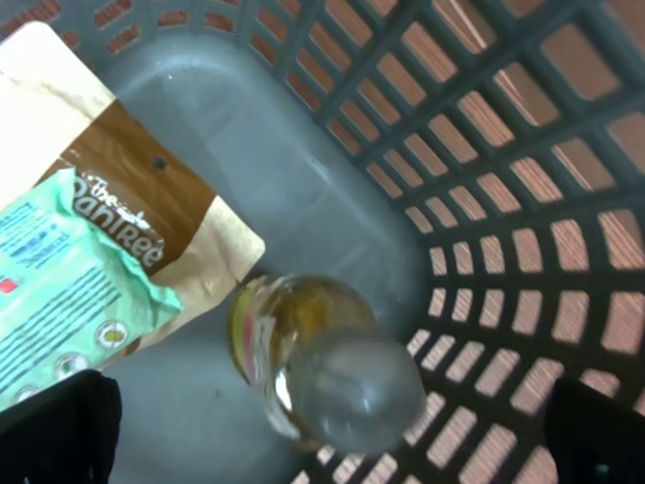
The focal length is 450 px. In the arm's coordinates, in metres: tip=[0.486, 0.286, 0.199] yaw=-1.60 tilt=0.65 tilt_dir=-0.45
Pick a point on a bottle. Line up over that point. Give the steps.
Bottle: pixel (332, 375)
Going straight down, the gripper lands at: (307, 385)
Error right in the image ≈ 0.005 m
Error up in the image ≈ 0.002 m
Image right, in the arm's axes = (cos(yaw), sin(yaw)) = (cos(-1.60), sin(-1.60)) = (-0.029, -1.000)
Image up, in the arm's axes = (-sin(yaw), cos(yaw)) = (1.000, -0.029)
Move = error right * image right + error up * image up = 0.005 * (-0.029, -1.000) + 0.002 * (1.000, -0.029) = (0.002, -0.005) m
Target = tip + move = (0.486, 0.286) + (0.002, -0.005) = (0.488, 0.281) m
Distance to move = sqrt(0.002^2 + (-0.005)^2) = 0.005 m
Lined up before moving (within 0.02 m)? 0.005 < 0.02, so yes
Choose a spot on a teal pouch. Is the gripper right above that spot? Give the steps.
Teal pouch: pixel (39, 298)
Going straight down, the gripper lands at: (307, 385)
Error right in the image ≈ -0.086 m
Error up in the image ≈ 0.019 m
Image right, in the arm's axes = (cos(yaw), sin(yaw)) = (cos(-1.60), sin(-1.60)) = (-0.029, -1.000)
Image up, in the arm's axes = (-sin(yaw), cos(yaw)) = (1.000, -0.029)
Move = error right * image right + error up * image up = -0.086 * (-0.029, -1.000) + 0.019 * (1.000, -0.029) = (0.021, 0.085) m
Target = tip + move = (0.486, 0.286) + (0.021, 0.085) = (0.507, 0.371) m
Distance to move = sqrt(0.021^2 + 0.085^2) = 0.088 m
Lined up (within 0.02 m)? 0.088 >= 0.02, so no
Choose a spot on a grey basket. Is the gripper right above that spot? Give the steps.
Grey basket: pixel (504, 133)
Going straight down, the gripper lands at: (307, 385)
Error right in the image ≈ 0.090 m
Error up in the image ≈ 0.087 m
Image right, in the arm's axes = (cos(yaw), sin(yaw)) = (cos(-1.60), sin(-1.60)) = (-0.029, -1.000)
Image up, in the arm's axes = (-sin(yaw), cos(yaw)) = (1.000, -0.029)
Move = error right * image right + error up * image up = 0.090 * (-0.029, -1.000) + 0.087 * (1.000, -0.029) = (0.084, -0.093) m
Target = tip + move = (0.486, 0.286) + (0.084, -0.093) = (0.570, 0.193) m
Distance to move = sqrt(0.084^2 + (-0.093)^2) = 0.125 m
Lined up (within 0.02 m)? 0.125 >= 0.02, so no
